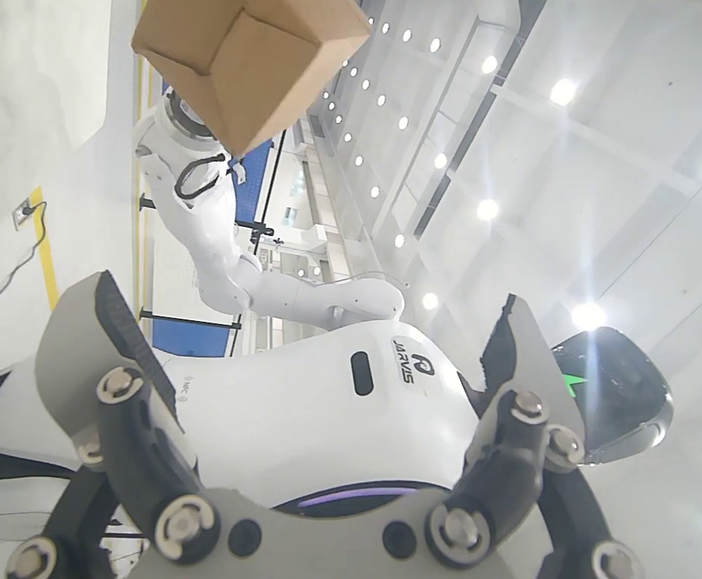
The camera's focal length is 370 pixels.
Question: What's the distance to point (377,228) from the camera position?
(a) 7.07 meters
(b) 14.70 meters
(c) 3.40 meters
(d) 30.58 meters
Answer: a

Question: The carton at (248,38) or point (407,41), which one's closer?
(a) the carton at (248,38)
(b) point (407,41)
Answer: a

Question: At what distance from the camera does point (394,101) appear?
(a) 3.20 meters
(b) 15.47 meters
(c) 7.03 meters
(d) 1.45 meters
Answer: c

